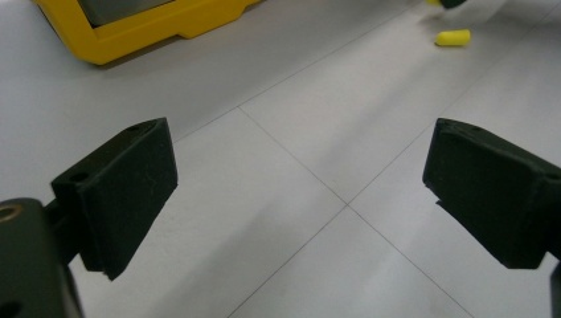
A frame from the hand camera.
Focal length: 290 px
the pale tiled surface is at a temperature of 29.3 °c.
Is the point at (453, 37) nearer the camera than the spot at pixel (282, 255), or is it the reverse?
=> The spot at pixel (282, 255) is nearer.
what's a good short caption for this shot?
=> open black gripper over a pale tiled surface
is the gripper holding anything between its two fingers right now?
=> no, there's nothing between the fingers.
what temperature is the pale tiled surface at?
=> it's at 29.3 °c.
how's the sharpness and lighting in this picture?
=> a bit soft and dim, with faint shadows
